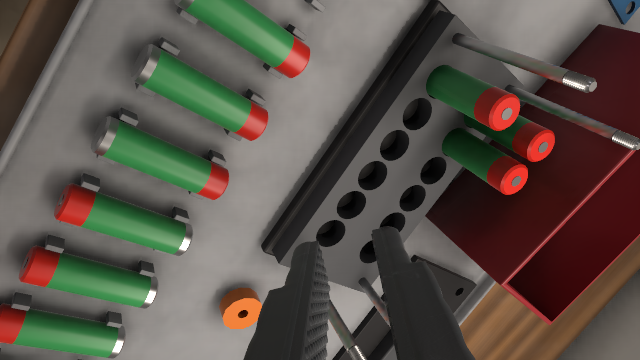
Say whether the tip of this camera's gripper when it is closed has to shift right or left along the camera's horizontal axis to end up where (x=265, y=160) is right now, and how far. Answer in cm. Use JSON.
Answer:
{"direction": "left", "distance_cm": 4.4}

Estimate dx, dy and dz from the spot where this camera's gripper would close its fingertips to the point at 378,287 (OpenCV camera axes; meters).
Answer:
(0.031, 0.047, 0.147)

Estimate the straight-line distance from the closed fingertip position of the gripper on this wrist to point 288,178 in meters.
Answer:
0.08

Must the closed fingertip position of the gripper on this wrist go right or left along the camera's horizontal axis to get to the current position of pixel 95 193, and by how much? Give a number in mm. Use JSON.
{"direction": "left", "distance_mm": 121}

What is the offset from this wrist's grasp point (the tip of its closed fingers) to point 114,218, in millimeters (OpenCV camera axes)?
(-112, -17, 16)

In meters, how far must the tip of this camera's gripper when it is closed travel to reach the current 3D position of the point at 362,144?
0.07

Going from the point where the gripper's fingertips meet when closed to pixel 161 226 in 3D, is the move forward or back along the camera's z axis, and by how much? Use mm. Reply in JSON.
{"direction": "forward", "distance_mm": 30}

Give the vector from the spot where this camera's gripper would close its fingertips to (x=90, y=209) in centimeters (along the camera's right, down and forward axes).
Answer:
(-12.1, -2.2, 0.9)

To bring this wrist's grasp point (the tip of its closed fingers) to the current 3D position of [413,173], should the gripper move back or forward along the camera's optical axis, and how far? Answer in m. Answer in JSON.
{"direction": "forward", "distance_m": 0.074}

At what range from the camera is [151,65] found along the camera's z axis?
194 millimetres

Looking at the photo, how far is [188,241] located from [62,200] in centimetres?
6.3

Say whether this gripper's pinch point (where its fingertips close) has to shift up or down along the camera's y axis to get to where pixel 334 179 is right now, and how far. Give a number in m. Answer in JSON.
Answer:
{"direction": "up", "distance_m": 0.036}

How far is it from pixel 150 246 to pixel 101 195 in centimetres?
3.6

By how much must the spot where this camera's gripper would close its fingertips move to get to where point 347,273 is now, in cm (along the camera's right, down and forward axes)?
(0.4, 2.5, 9.3)

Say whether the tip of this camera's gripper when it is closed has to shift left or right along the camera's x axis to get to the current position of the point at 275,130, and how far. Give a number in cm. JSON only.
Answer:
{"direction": "left", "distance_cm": 3.8}

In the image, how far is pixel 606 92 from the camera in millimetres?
284

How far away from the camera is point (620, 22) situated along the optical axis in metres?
0.32

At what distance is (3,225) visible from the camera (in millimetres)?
218

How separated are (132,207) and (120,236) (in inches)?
0.60

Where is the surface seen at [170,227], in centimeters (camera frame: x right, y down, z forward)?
(-7.8, 2.5, 23.8)
